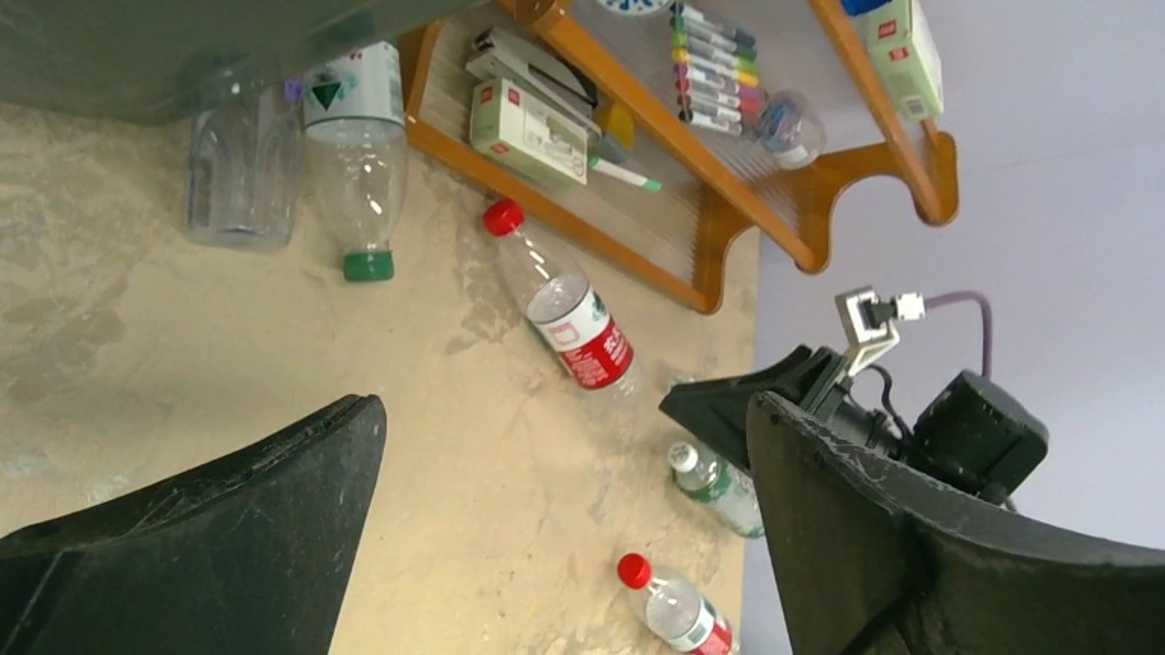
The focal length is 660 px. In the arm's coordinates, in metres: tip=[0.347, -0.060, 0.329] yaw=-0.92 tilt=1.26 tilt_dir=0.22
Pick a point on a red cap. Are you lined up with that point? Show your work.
Red cap: at (504, 216)
Where the gripper would land if lowered straight down: (98, 414)
Gap right in the image ≈ 0.244 m
Gap up in the image ≈ 0.164 m
Image right, in the arm's axes = (cos(yaw), sin(yaw)) = (cos(-0.92), sin(-0.92)) = (0.606, -0.796)
Image up, in the arm's axes = (-sin(yaw), cos(yaw)) = (0.796, 0.606)
Move = gap right × image right + gap up × image up = 0.244 × (0.606, -0.796) + 0.164 × (0.796, 0.606) = (0.278, -0.095) m
New position = tip + move = (0.347, -0.060) + (0.278, -0.095) = (0.625, -0.155) m
Length of the move = √(0.278² + (-0.095)²) = 0.294 m
Lined up (within 0.02 m)? 0.294 ≥ 0.02, so no
